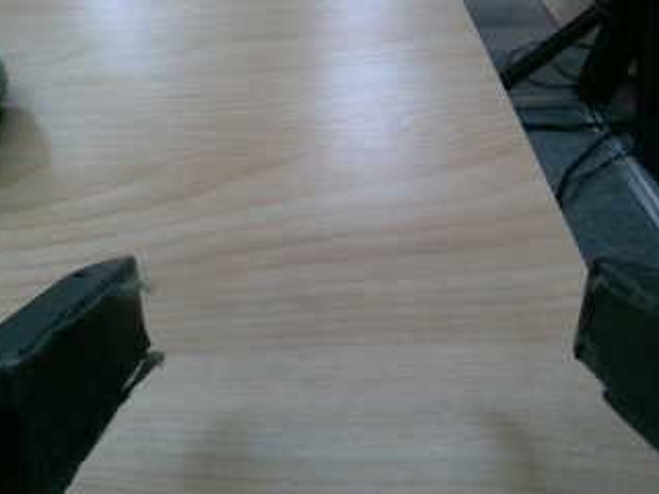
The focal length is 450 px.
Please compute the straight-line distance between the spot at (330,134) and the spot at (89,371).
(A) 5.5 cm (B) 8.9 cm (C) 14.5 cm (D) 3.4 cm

C

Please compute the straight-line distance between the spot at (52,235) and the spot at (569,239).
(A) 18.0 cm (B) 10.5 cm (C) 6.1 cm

A

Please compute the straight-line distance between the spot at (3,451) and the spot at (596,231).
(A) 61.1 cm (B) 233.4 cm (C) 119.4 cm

C

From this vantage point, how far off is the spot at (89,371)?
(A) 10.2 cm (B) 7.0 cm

B

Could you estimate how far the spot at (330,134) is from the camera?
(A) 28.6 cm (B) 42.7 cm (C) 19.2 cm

C

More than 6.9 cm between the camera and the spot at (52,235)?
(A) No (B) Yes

B

